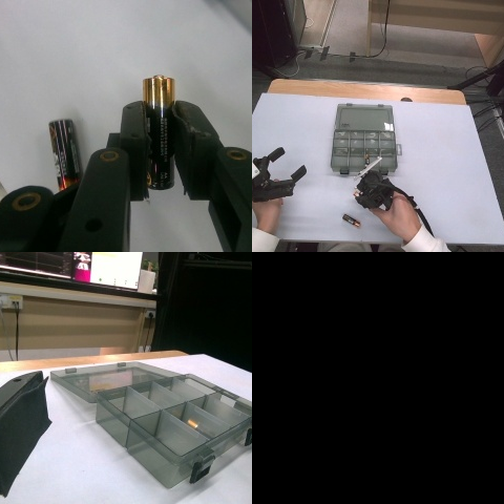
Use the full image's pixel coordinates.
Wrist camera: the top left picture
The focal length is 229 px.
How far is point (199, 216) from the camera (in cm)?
12.8
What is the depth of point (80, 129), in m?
0.14
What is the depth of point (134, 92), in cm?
14.0
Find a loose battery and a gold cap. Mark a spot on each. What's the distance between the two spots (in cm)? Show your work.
Loose battery: pixel (63, 153), depth ≈ 13.1 cm
Gold cap: pixel (159, 91), depth ≈ 9.3 cm
Offset in the image plane ≈ 6.0 cm
Depth offset = 13.1 − 9.3 = 3.8 cm
Total distance = √(offset in the image plane² + depth offset²) = √(6.0² + 3.8²) = 7.1 cm
